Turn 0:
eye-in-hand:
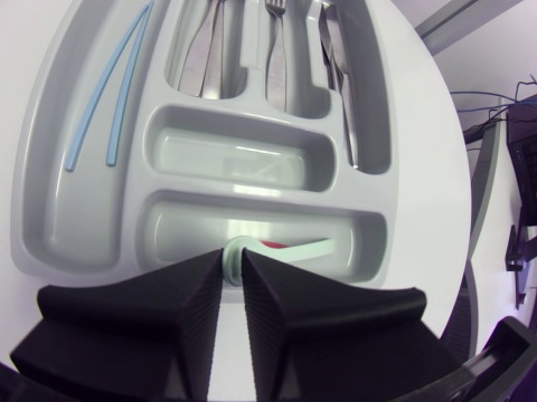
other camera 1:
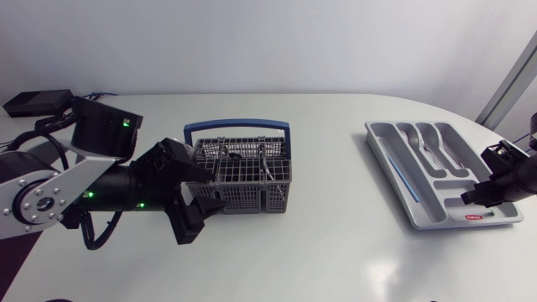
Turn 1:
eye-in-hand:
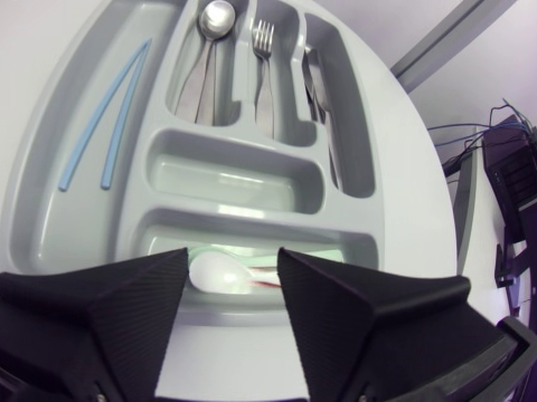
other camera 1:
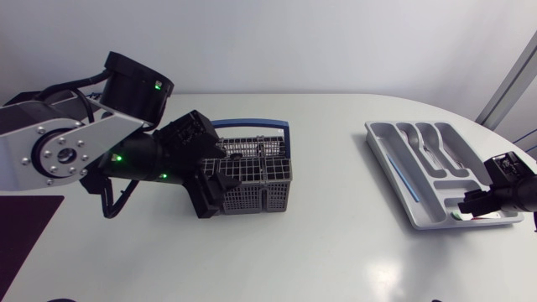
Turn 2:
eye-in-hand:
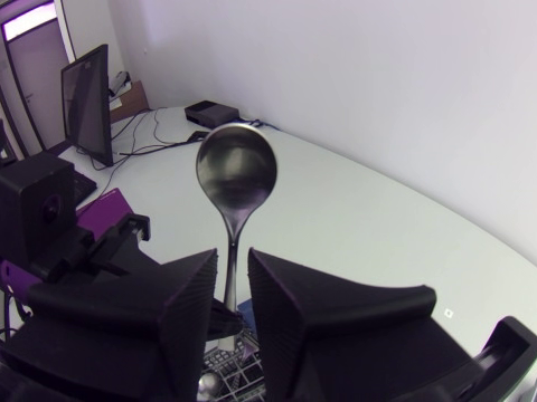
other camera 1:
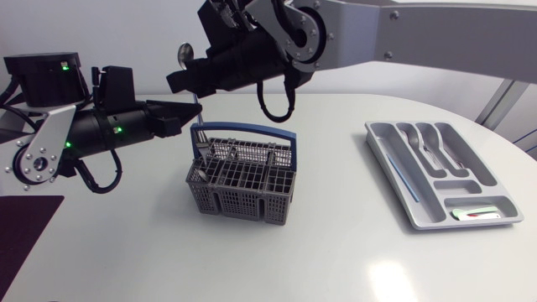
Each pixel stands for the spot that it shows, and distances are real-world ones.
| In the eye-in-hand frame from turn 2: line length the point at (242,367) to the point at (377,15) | 663 mm |
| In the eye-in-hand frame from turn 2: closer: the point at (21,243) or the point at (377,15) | the point at (21,243) |
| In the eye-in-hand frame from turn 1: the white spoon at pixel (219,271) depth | 168 mm |
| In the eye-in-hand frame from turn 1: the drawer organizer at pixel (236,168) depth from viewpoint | 189 mm |
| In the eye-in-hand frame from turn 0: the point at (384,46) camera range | 207 mm |
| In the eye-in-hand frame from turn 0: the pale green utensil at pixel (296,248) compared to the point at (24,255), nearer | the point at (24,255) |
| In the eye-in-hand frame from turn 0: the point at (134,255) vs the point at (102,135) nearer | the point at (134,255) |
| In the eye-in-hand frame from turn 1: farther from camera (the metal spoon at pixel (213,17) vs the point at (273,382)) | the metal spoon at pixel (213,17) |
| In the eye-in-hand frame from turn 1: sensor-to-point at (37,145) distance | 111 mm |
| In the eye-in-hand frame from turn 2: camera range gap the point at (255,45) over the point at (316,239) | 232 mm |
